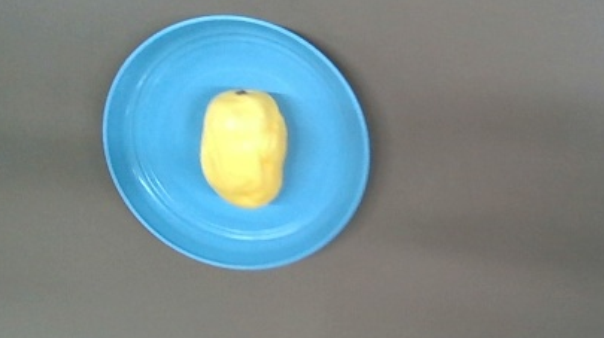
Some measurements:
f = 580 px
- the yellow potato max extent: 8.4 cm
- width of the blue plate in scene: 19.8 cm
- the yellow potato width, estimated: 5.8 cm
